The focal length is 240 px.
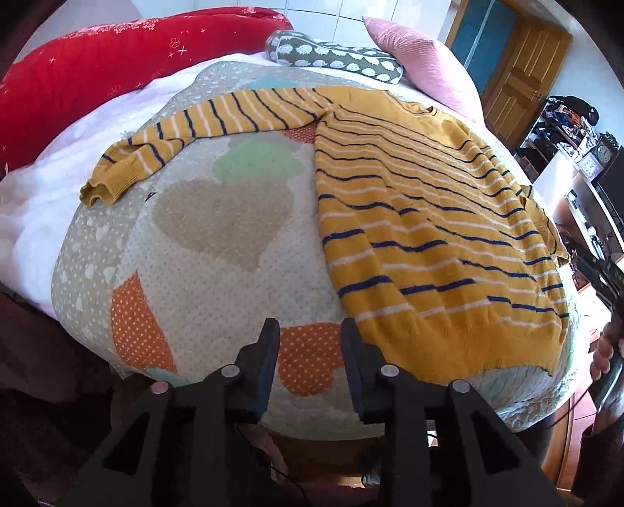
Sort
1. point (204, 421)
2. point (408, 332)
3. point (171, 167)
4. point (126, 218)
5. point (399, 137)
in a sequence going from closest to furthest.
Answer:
1. point (204, 421)
2. point (408, 332)
3. point (126, 218)
4. point (171, 167)
5. point (399, 137)

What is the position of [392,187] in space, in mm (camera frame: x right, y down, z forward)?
(87, -79, 234)

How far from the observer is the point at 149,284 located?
0.147 m

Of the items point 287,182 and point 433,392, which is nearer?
point 433,392

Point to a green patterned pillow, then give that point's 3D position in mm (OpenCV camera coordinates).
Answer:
(335, 59), at (72, -561, 482)

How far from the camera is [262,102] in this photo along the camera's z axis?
1.016ft

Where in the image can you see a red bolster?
(96,66)

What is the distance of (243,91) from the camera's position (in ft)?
1.018

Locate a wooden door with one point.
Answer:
(518, 78)

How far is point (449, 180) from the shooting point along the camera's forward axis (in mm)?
281

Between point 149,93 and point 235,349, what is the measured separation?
58.8 cm

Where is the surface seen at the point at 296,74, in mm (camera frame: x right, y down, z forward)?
(-30, -418, 414)

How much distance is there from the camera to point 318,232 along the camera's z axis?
7.75 inches

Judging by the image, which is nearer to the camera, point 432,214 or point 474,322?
point 474,322

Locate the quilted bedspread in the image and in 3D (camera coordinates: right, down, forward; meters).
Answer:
(218, 280), at (-0.064, 0.013, 0.161)

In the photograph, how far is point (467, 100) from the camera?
49.4cm

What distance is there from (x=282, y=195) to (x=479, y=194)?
291 mm

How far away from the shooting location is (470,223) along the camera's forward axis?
23.2 cm

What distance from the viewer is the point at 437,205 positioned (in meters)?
0.242

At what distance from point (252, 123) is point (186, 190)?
0.144m

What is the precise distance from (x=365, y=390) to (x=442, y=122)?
1.785 feet
